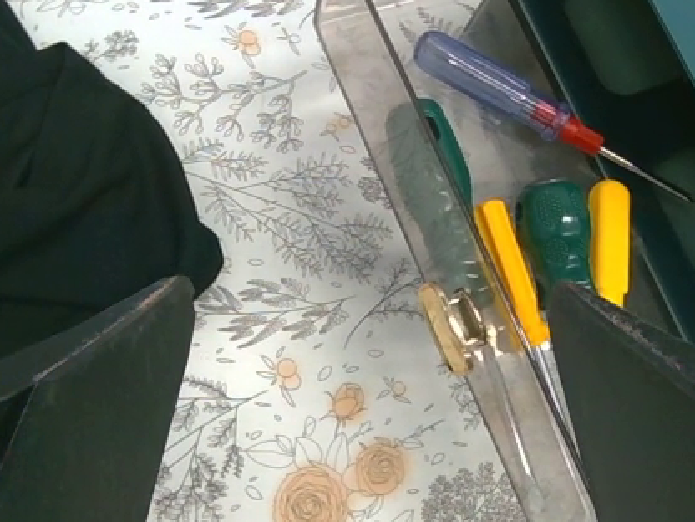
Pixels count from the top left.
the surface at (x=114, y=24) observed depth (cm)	38.9
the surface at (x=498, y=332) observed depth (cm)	24.8
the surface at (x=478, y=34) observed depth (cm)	35.1
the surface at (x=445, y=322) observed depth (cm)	25.6
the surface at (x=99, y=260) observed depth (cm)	33.1
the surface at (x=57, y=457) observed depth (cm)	9.2
